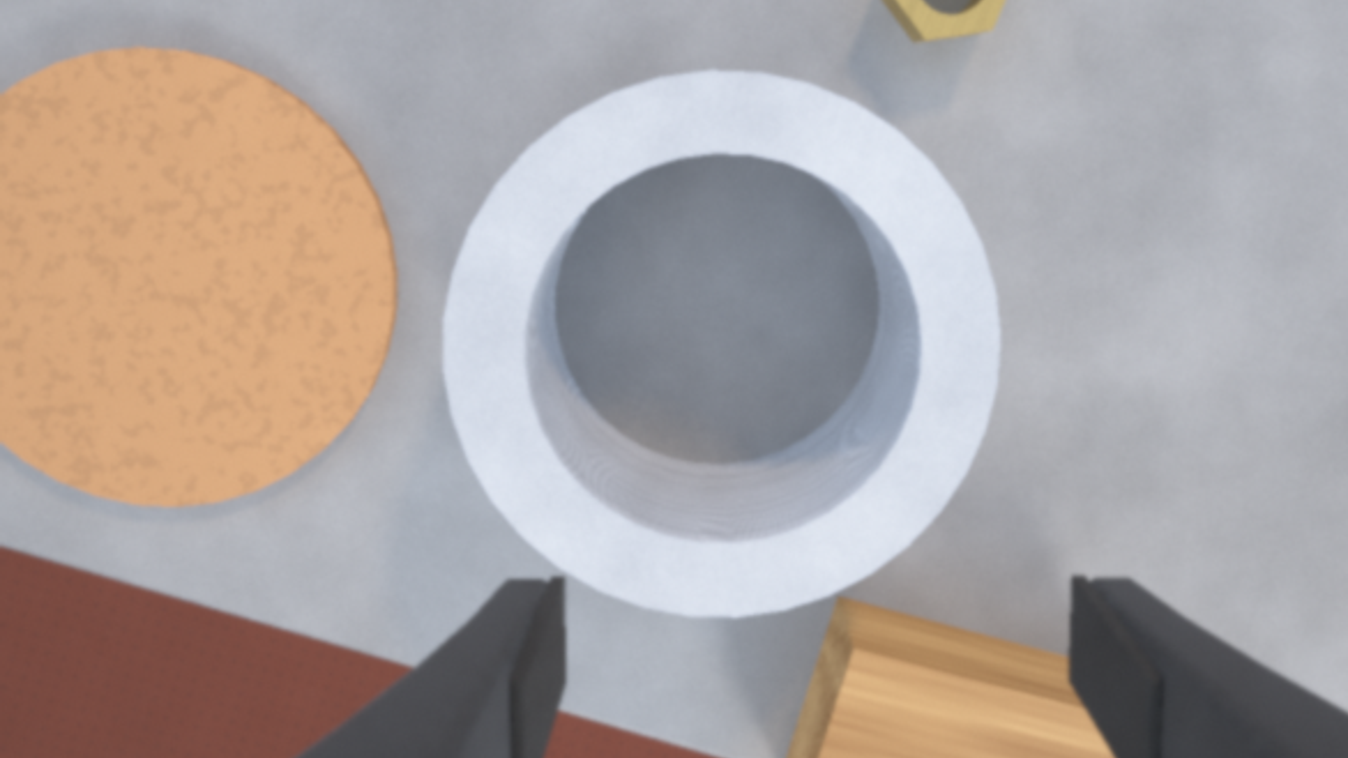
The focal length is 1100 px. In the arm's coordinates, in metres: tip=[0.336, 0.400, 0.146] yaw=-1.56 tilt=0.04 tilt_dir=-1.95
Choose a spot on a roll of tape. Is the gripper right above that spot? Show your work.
Roll of tape: pixel (745, 508)
Spot straight below the gripper: (756, 378)
Error right in the picture ~ -0.004 m
Error up in the picture ~ -0.021 m
Picture right, in the arm's axes = (cos(yaw), sin(yaw)) = (cos(-1.56), sin(-1.56)) = (0.011, -1.000)
Picture up, in the arm's axes = (-sin(yaw), cos(yaw)) = (1.000, 0.011)
Move = error right * picture right + error up * picture up = -0.004 * (0.011, -1.000) + (-0.021) * (1.000, 0.011) = (-0.021, 0.004) m
New position = tip + move = (0.336, 0.400) + (-0.021, 0.004) = (0.315, 0.404) m
Length of the move = sqrt((-0.021)**2 + 0.004**2) = 0.021 m
Lined up (within 0.02 m)? 0.021 >= 0.02, so no
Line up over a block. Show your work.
Block: pixel (938, 717)
Spot straight below the gripper: (756, 378)
Error right in the picture ~ 0.038 m
Error up in the picture ~ -0.071 m
Picture right, in the arm's axes = (cos(yaw), sin(yaw)) = (cos(-1.56), sin(-1.56)) = (0.011, -1.000)
Picture up, in the arm's axes = (-sin(yaw), cos(yaw)) = (1.000, 0.011)
Move = error right * picture right + error up * picture up = 0.038 * (0.011, -1.000) + (-0.071) * (1.000, 0.011) = (-0.071, -0.039) m
New position = tip + move = (0.336, 0.400) + (-0.071, -0.039) = (0.265, 0.361) m
Length of the move = sqrt((-0.071)**2 + (-0.039)**2) = 0.081 m
Lined up already (within 0.02 m)? 0.081 >= 0.02, so no
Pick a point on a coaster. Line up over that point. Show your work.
Coaster: pixel (183, 277)
Spot straight below the gripper: (756, 378)
Error right in the picture ~ -0.130 m
Error up in the picture ~ 0.025 m
Picture right, in the arm's axes = (cos(yaw), sin(yaw)) = (cos(-1.56), sin(-1.56)) = (0.011, -1.000)
Picture up, in the arm's axes = (-sin(yaw), cos(yaw)) = (1.000, 0.011)
Move = error right * picture right + error up * picture up = -0.130 * (0.011, -1.000) + 0.025 * (1.000, 0.011) = (0.024, 0.130) m
New position = tip + move = (0.336, 0.400) + (0.024, 0.130) = (0.360, 0.530) m
Length of the move = sqrt(0.024**2 + 0.130**2) = 0.132 m
Lined up already (within 0.02 m)? 0.132 >= 0.02, so no
